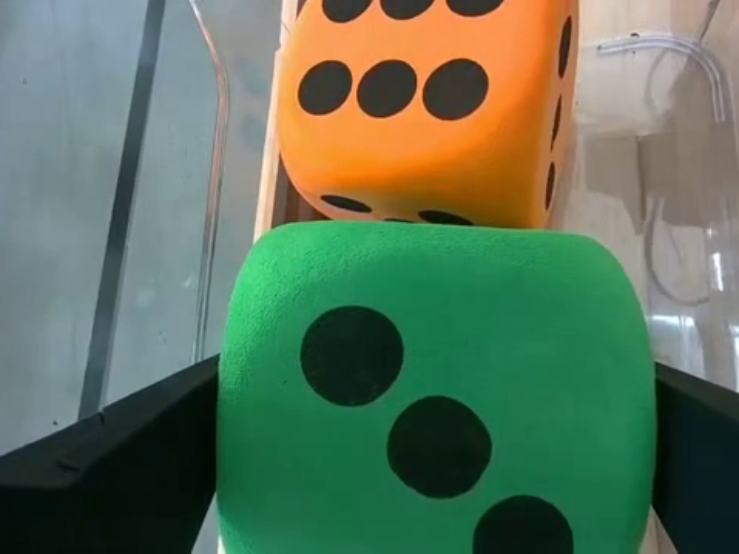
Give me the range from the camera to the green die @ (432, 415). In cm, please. 8.4 cm
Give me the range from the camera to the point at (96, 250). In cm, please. 150.7 cm
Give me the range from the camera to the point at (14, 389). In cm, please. 152.7 cm
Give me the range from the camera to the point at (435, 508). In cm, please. 8.3 cm
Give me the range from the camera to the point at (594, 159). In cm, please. 19.2 cm
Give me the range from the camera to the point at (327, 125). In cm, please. 13.8 cm
